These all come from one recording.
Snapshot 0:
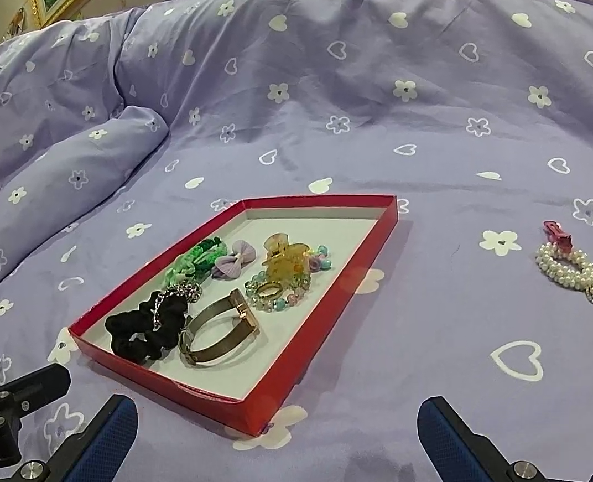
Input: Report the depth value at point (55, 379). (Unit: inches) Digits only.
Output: 5.3
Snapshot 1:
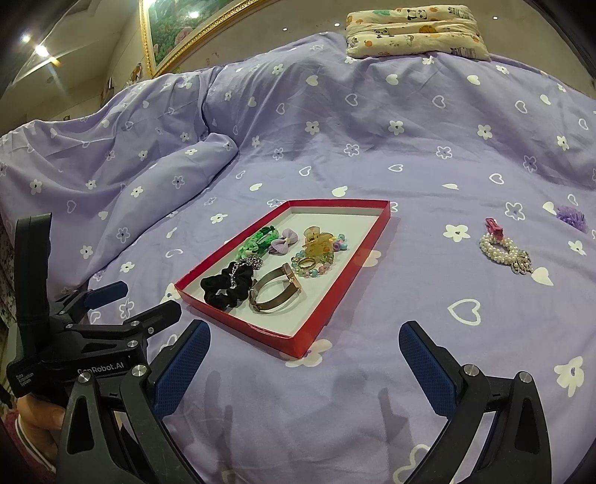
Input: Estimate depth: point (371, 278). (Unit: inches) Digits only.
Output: 9.7
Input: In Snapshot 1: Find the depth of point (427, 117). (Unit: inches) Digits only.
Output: 17.8
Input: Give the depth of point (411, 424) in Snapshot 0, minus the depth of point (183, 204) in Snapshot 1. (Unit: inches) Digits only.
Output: -20.9
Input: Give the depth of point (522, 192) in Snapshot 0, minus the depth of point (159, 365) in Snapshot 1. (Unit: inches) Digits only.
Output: 10.9
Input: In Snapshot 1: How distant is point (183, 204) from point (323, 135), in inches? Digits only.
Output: 19.3
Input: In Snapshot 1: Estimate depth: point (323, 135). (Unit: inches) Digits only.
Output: 23.1
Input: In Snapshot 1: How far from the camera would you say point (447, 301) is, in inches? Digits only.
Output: 7.6
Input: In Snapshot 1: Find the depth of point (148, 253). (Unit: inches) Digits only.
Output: 17.9
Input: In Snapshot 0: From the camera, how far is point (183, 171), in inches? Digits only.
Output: 26.1
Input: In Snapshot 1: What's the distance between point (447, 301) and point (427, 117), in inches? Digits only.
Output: 20.2
